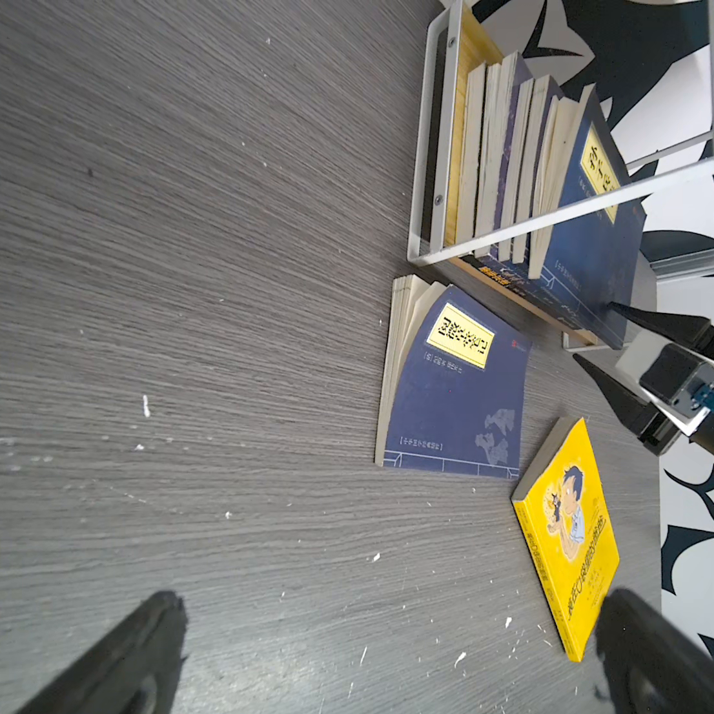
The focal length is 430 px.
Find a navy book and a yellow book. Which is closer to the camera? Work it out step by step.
Navy book: pixel (452, 407), depth ≈ 35.1 cm
Yellow book: pixel (556, 498), depth ≈ 46.1 cm
Depths: 35.1 < 46.1
Closer: navy book
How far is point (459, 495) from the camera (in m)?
0.369
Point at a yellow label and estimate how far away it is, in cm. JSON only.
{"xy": [461, 337], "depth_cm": 34.3}
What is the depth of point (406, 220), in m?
0.342
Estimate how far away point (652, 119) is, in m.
0.550
